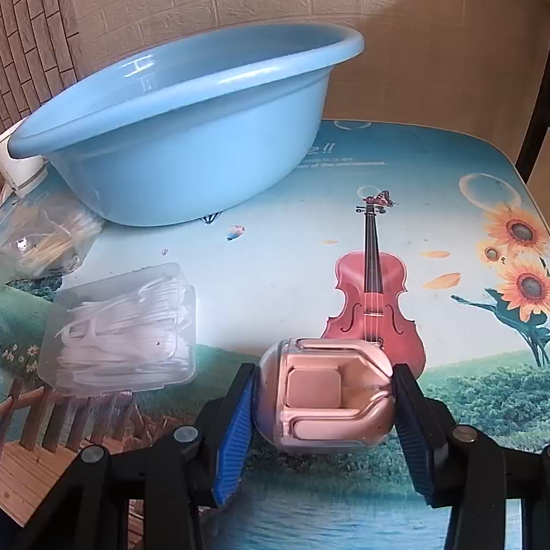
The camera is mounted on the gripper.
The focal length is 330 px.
check: width of the pink earbud case at (328, 399) < 0.8 in?
No.

Find the distance between the pink earbud case at (328, 399) and the camera. I need it in inches. Number only.
4.1

Estimate the real-world distance between the pink earbud case at (328, 399) and the blue basin at (194, 130). I need it in inches. Number only.
5.1

Depth of the blue basin at (194, 130) from the viewer, in inches? Number only.
5.3

